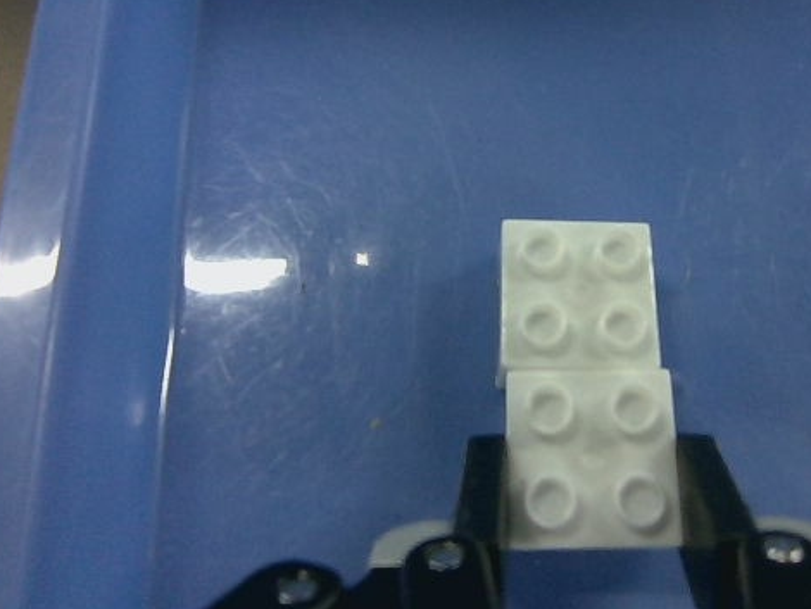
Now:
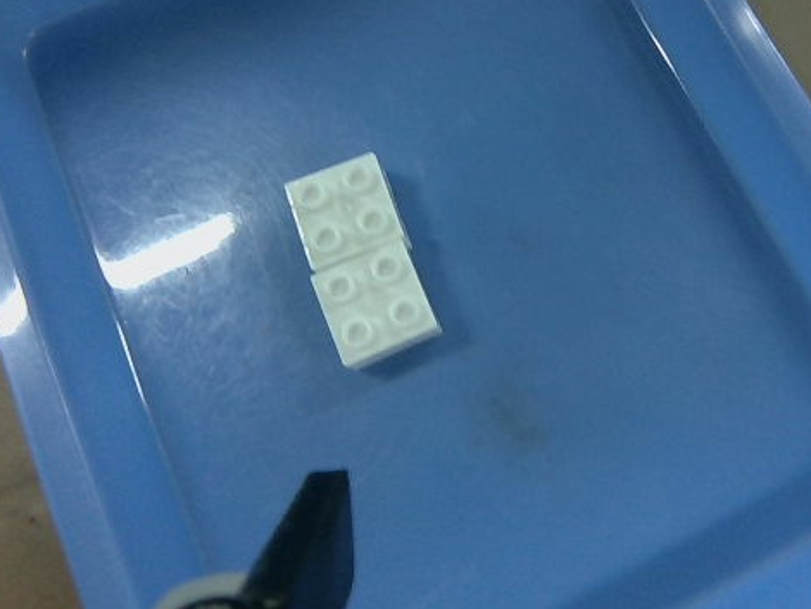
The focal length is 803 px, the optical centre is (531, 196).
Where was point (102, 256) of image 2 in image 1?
[194, 219]
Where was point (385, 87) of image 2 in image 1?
[665, 141]
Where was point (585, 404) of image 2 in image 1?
out of view
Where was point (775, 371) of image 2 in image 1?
out of view
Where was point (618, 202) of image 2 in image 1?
out of view
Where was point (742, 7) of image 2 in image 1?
out of view
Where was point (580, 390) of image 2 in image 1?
out of view
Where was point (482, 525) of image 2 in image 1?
out of view
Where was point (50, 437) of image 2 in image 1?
out of view
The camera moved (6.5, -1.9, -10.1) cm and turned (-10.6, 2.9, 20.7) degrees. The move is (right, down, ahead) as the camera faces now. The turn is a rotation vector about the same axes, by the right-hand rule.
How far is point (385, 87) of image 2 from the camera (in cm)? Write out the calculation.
Same point in image 1: (665, 141)
Lens distortion: small
Without the rotation = (665, 141) rotated by (10.6, -2.9, -20.7) degrees = (572, -46)
Disparity in x = 572 − 385 = 187 px
Pixels from centre = 572 − 531 = 41 px
Depth = (focal length × move right − pixels from centre × move ahead) / disparity = (803 × 6.5 − 41 × (-10.1)) / 187 = (5219.5 − (-414.1)) / 187 = 5633.6 / 187 = 30.1 cm
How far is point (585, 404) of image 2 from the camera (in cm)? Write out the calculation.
Same point in image 1: out of view, so can't triangulate
Depth ≈ 26.8 cm
